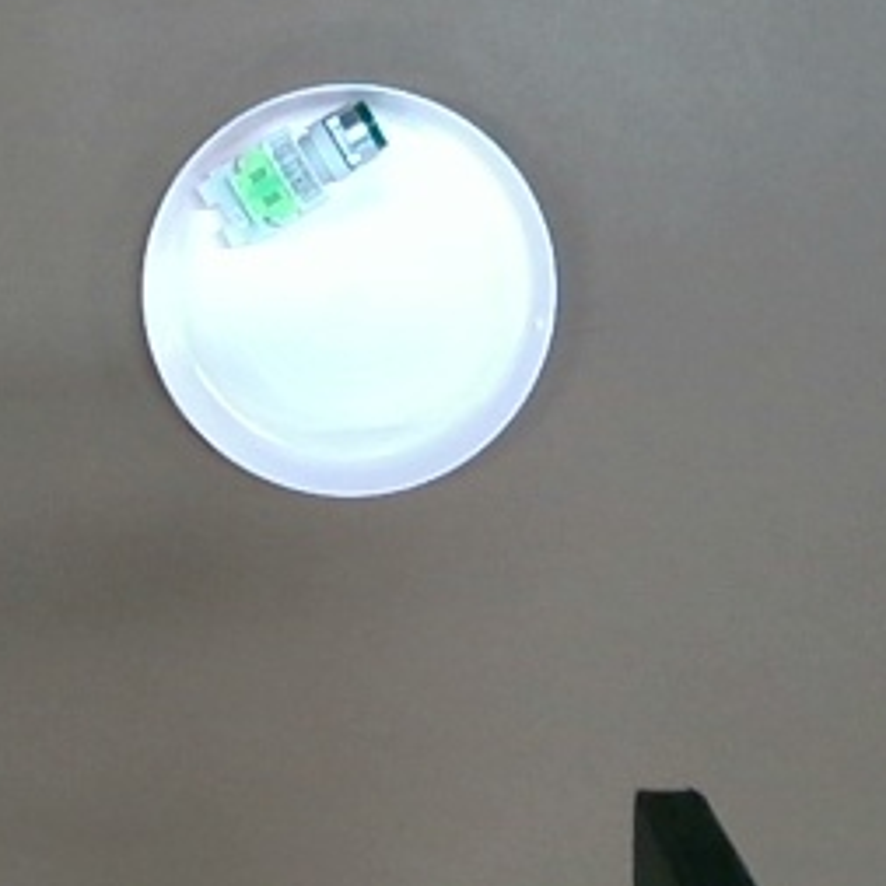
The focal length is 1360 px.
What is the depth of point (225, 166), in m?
0.594
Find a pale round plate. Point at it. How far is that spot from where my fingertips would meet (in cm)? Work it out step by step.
Where the fingertips would meet: at (233, 821), depth ≈ 16.4 cm
Pale round plate: at (351, 355), depth ≈ 61.9 cm
Forward = object depth − fingertip depth = 61.9 − 16.4 = 45.5 cm
Right of the fingertips ≈ 2.4 cm
Down from the fingertips ≈ -4.7 cm
Distance = √(forward² + right² + down²) = √(45.5² + 2.4² + (-4.7)²) = 45.8 cm
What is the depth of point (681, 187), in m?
0.610
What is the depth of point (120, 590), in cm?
63.8
